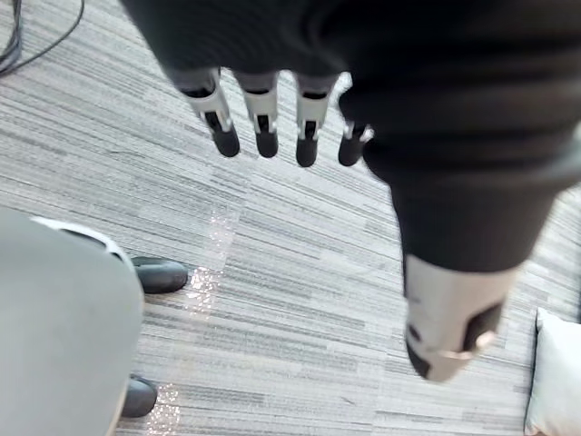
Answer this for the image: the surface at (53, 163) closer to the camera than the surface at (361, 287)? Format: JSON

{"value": true}

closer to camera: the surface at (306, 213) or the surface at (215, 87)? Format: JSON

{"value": "surface at (215, 87)"}

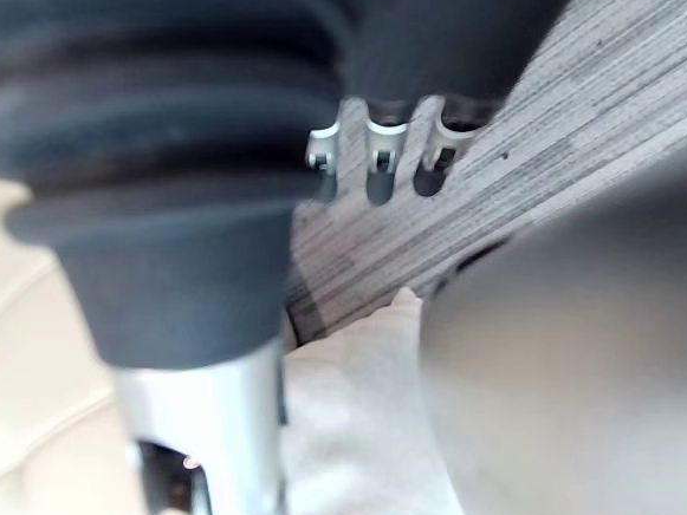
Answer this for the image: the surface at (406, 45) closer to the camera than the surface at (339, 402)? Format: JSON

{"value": true}

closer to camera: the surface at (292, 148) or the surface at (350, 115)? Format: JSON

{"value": "surface at (292, 148)"}

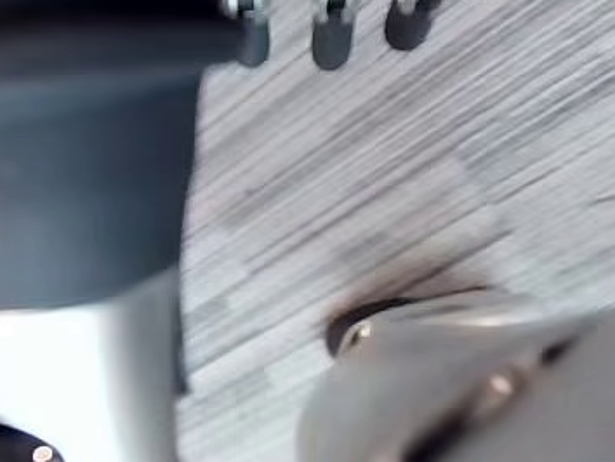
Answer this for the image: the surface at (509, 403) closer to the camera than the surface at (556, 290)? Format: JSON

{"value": true}

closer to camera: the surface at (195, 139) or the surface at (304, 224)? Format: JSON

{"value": "surface at (195, 139)"}

